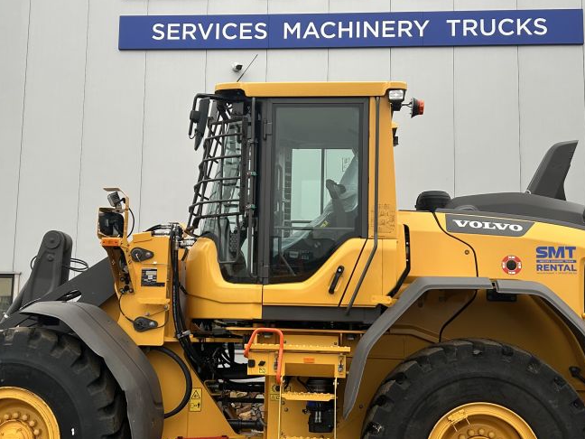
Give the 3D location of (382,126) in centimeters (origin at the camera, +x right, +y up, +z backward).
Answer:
(61, 64, -463)

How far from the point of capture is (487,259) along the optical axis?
4667 millimetres

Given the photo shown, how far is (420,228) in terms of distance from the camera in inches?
185

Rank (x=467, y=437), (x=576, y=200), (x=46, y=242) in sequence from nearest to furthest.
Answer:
1. (x=467, y=437)
2. (x=46, y=242)
3. (x=576, y=200)

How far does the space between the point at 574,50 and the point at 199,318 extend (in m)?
7.44

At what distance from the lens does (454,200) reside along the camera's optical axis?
17.8 feet

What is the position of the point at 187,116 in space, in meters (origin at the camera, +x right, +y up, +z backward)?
(-1.56, 1.53, -10.07)

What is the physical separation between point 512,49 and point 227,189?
257 inches

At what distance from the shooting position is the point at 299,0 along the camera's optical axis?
10.1 metres

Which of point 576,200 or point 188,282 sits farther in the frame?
point 576,200

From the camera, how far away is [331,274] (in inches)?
178

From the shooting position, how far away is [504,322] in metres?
4.79

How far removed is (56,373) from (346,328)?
1.92m

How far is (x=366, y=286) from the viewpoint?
450cm

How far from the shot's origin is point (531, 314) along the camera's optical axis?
15.5 feet

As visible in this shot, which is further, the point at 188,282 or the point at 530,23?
the point at 530,23

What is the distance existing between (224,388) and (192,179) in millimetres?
5081

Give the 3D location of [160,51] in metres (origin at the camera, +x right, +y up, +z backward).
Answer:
(-1.98, 2.52, -10.16)

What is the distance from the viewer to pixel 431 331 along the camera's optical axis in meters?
4.81

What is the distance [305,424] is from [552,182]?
2.84m

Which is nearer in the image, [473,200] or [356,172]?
[356,172]

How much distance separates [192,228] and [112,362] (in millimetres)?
1168

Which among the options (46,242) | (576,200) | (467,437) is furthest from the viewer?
(576,200)
